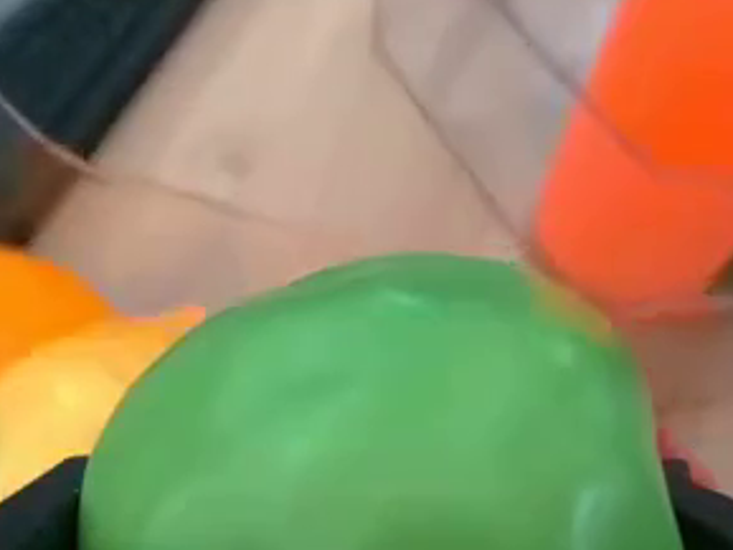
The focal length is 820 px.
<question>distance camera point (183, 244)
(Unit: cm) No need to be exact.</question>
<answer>30cm from the camera.</answer>
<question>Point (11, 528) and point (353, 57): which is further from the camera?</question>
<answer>Point (353, 57) lies farther out.</answer>
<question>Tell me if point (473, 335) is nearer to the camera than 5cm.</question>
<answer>no</answer>
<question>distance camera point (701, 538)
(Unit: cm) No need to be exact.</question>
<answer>Approximately 9cm.</answer>
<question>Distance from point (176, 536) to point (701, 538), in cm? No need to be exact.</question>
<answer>approx 5cm</answer>
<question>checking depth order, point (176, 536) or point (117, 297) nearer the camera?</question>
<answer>Point (176, 536), it seems.</answer>
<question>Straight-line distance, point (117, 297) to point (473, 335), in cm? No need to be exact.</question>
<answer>Estimated: 23cm.</answer>
